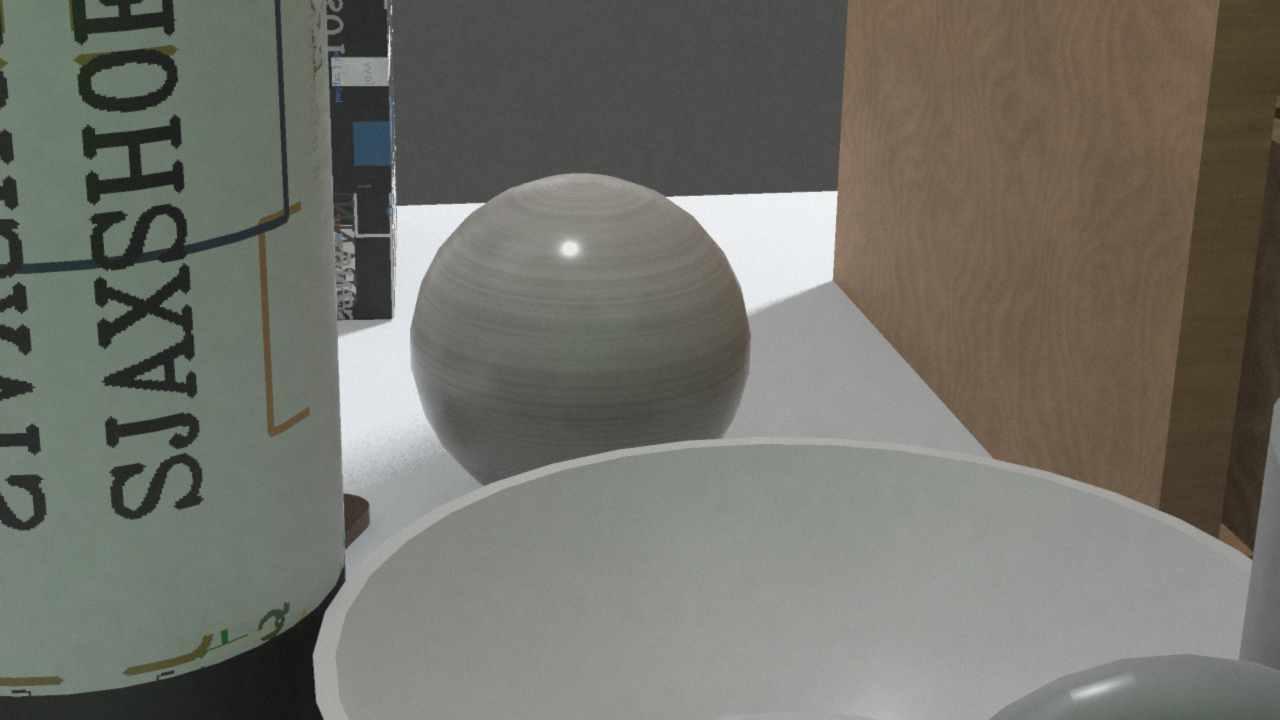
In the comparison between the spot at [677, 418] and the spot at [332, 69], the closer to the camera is the spot at [677, 418].
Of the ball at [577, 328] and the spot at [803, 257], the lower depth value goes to the ball at [577, 328].
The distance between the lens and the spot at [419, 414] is 0.463 m.
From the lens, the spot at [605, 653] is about 0.336 m away.
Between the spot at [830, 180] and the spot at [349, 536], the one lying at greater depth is the spot at [830, 180].
